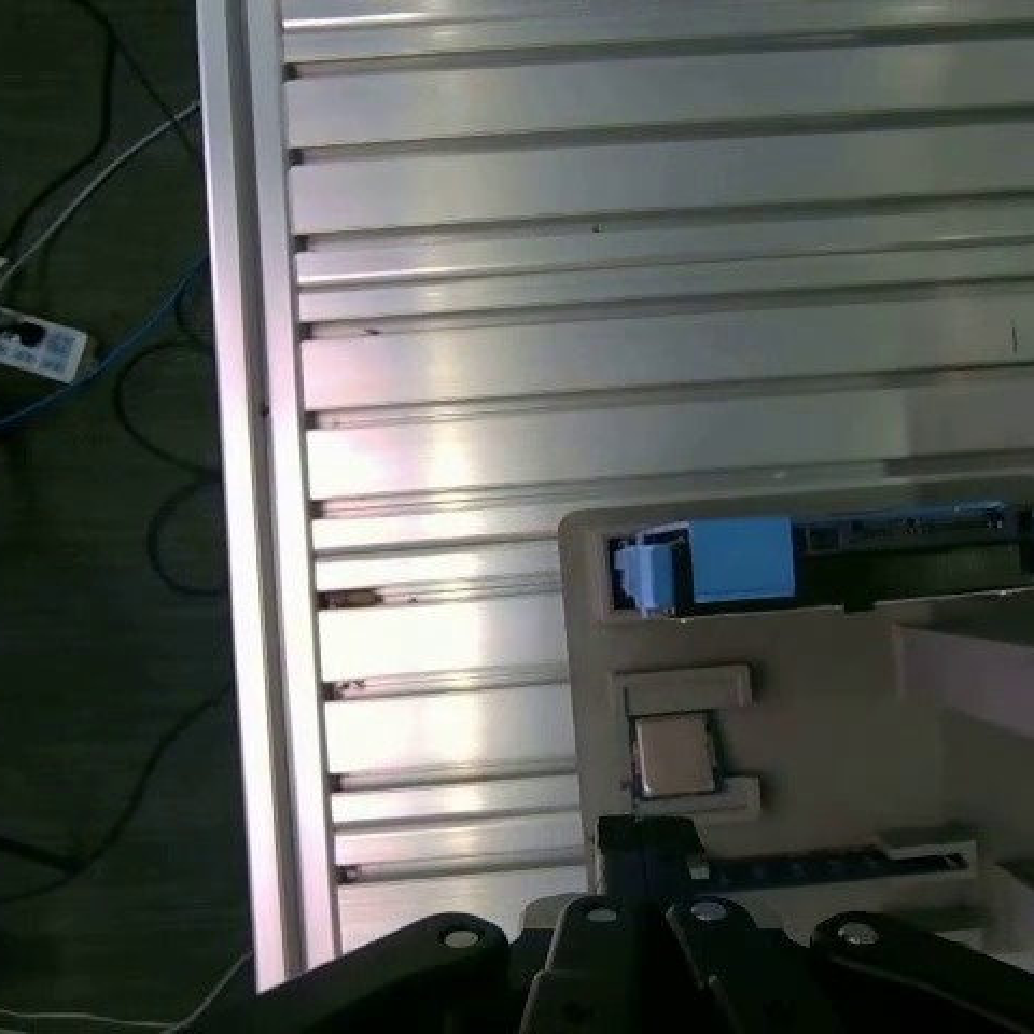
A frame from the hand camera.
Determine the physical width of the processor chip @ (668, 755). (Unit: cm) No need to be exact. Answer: 3 centimetres.
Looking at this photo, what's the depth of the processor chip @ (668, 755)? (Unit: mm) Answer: 359 millimetres.
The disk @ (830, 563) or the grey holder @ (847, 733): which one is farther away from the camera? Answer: The grey holder.
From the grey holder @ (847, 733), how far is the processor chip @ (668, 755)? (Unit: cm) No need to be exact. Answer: 8 centimetres.
